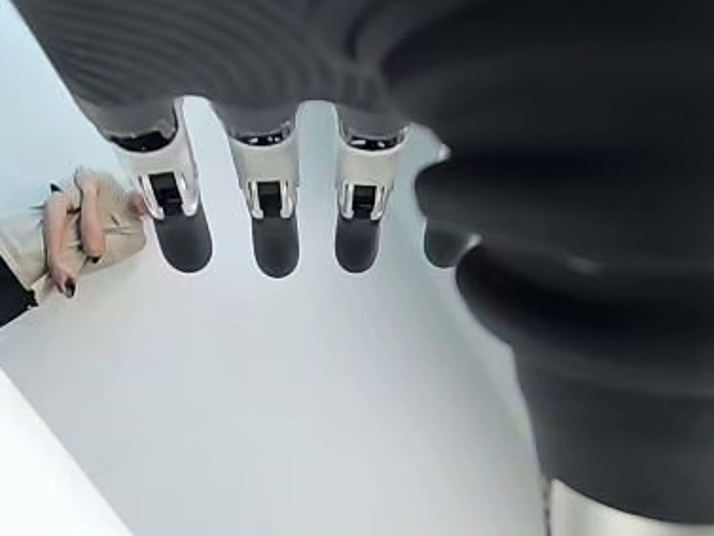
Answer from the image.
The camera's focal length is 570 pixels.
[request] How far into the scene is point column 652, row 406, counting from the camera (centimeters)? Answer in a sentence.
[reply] In camera coordinates, point column 652, row 406 has a depth of 5.4 centimeters.
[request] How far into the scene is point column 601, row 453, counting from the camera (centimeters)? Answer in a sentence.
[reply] In camera coordinates, point column 601, row 453 has a depth of 5.8 centimeters.
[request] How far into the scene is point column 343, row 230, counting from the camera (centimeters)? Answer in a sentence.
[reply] In camera coordinates, point column 343, row 230 has a depth of 20.4 centimeters.
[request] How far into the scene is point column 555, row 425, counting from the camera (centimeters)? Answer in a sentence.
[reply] In camera coordinates, point column 555, row 425 has a depth of 6.3 centimeters.
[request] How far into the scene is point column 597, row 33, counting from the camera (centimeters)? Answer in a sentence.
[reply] In camera coordinates, point column 597, row 33 has a depth of 5.2 centimeters.
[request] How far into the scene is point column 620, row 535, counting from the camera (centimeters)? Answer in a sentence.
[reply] In camera coordinates, point column 620, row 535 has a depth of 5.7 centimeters.
